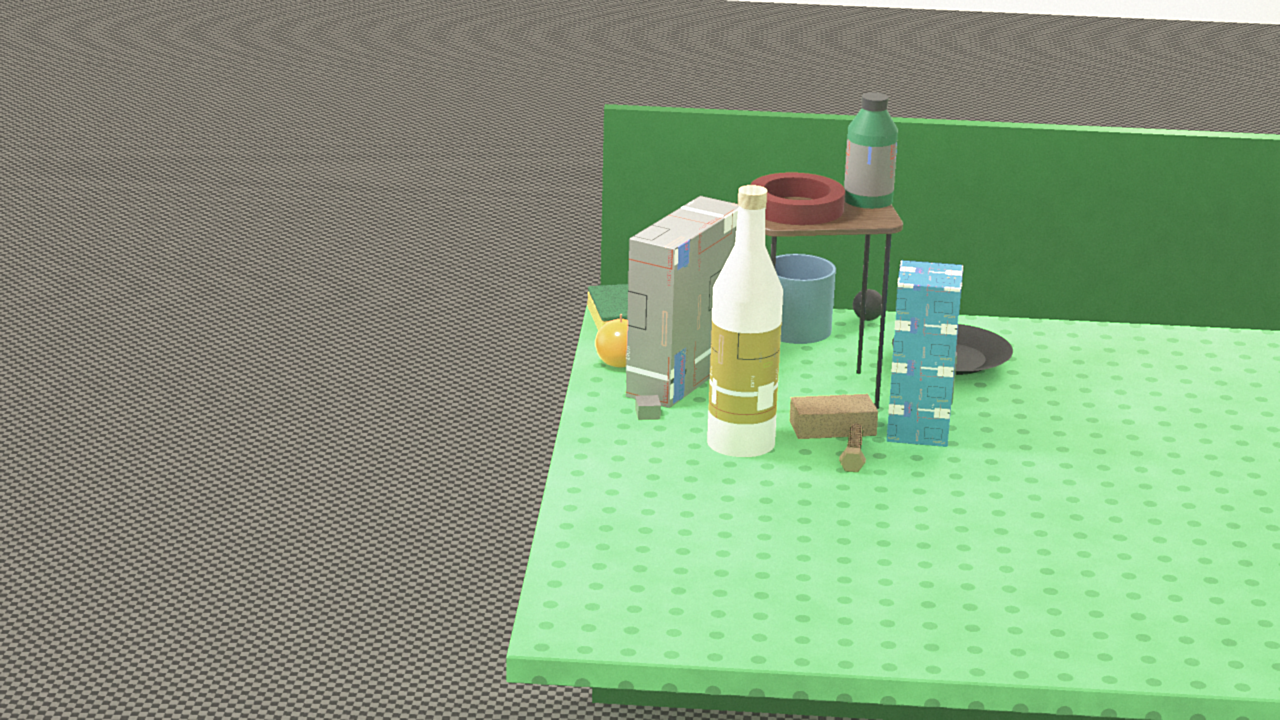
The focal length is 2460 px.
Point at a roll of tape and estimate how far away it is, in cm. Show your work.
Location: (803, 187)
Edge pixels: (766, 199), (844, 199)
Apparent span = 844 − 766 = 78 px
Physical span ≈ 8.8 cm
Distance from the camera = focal length × physical span ÷ apparent span = 2460 × 8.8 ÷ 78 = 277.5 cm
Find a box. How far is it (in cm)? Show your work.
Location: (832, 415)
Edge pixels: (789, 418), (877, 414)
Apparent span = √((877 − 789)² + (418 − 414)²) = 88 px
Physical span ≈ 10.0 cm
Distance from the camera = focal length × physical span ÷ apparent span = 2460 × 10.0 ÷ 88 = 279.5 cm
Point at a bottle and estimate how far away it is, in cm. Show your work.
Location: (871, 155)
Edge pixels: (867, 208), (875, 92)
Apparent span = √((875 − 867)² + (208 − 92)²) = 116 px
Physical span ≈ 13.3 cm
Distance from the camera = focal length × physical span ÷ apparent span = 2460 × 13.3 ÷ 116 = 282.1 cm
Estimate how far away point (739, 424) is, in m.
2.71
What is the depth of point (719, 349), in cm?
269.0
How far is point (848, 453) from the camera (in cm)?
269.0
